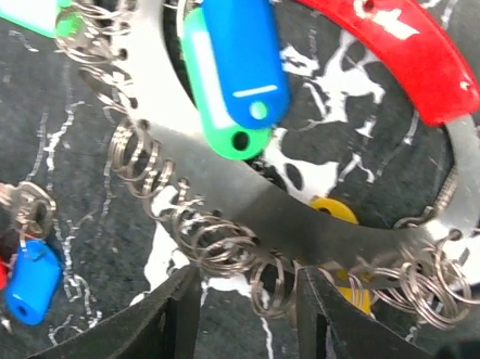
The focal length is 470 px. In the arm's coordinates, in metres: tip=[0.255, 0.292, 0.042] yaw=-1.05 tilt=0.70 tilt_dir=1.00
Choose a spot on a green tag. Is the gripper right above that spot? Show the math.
Green tag: pixel (239, 142)
Where the gripper would land: (269, 255)
Offset right in the image ~ -0.007 m
Offset up in the image ~ 0.041 m
Image right, in the arm's axes = (cos(yaw), sin(yaw)) = (cos(-1.05), sin(-1.05)) = (0.498, -0.867)
Image up, in the arm's axes = (-sin(yaw), cos(yaw)) = (0.867, 0.498)
Move = offset right * image right + offset up * image up = -0.007 * (0.498, -0.867) + 0.041 * (0.867, 0.498) = (0.032, 0.026) m
Target = tip + move = (0.255, 0.292) + (0.032, 0.026) = (0.287, 0.318) m
Length of the move = sqrt(0.032**2 + 0.026**2) = 0.041 m
Lined up (within 0.02 m)? 0.041 >= 0.02, so no
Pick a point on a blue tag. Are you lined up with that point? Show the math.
Blue tag: pixel (236, 3)
Where the gripper would land: (269, 255)
Offset right in the image ~ -0.006 m
Offset up in the image ~ 0.083 m
Image right, in the arm's axes = (cos(yaw), sin(yaw)) = (cos(-1.05), sin(-1.05)) = (0.498, -0.867)
Image up, in the arm's axes = (-sin(yaw), cos(yaw)) = (0.867, 0.498)
Move = offset right * image right + offset up * image up = -0.006 * (0.498, -0.867) + 0.083 * (0.867, 0.498) = (0.069, 0.047) m
Target = tip + move = (0.255, 0.292) + (0.069, 0.047) = (0.324, 0.339) m
Length of the move = sqrt(0.069**2 + 0.047**2) = 0.083 m
Lined up (within 0.02 m)? 0.083 >= 0.02, so no
